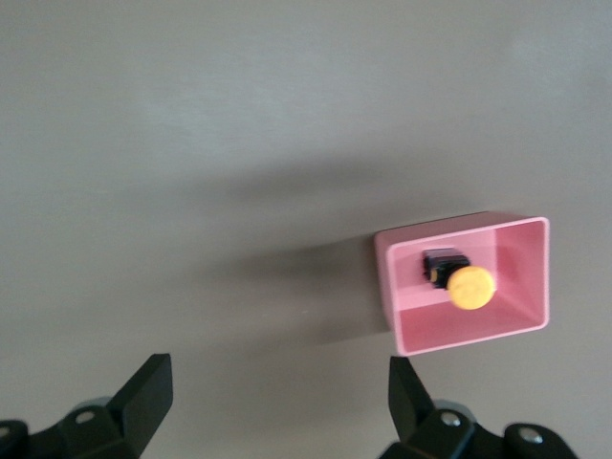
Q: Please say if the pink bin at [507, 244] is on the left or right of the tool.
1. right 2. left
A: 1
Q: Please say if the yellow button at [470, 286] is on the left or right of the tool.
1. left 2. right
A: 2
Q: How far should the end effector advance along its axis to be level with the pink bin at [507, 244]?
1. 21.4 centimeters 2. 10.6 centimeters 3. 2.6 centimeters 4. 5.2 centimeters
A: 1
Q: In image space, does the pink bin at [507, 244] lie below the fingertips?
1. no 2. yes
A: 1
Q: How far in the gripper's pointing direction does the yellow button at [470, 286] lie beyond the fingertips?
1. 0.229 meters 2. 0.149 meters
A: 2
